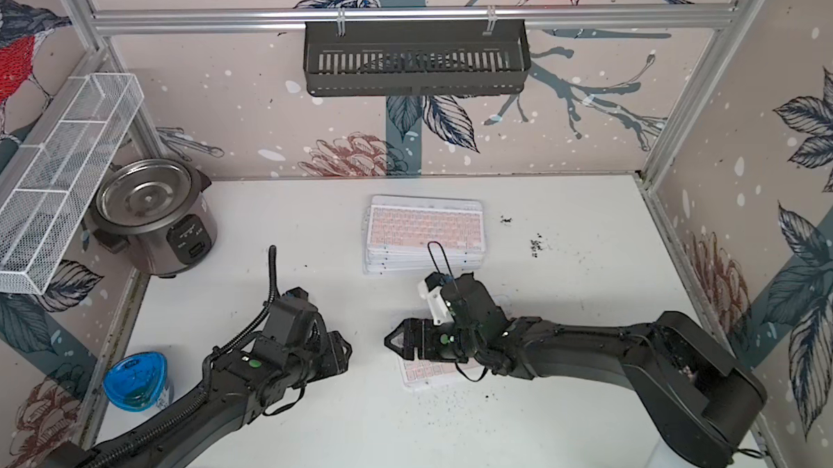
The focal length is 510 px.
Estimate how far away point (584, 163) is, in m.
1.257
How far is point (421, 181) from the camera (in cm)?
125.2
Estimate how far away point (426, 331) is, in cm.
81.3
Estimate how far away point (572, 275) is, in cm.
106.5
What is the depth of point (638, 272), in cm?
106.4
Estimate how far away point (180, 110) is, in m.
1.125
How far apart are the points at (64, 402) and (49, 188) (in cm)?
38.4
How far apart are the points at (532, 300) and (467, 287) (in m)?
0.331
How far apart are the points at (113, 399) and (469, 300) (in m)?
0.574
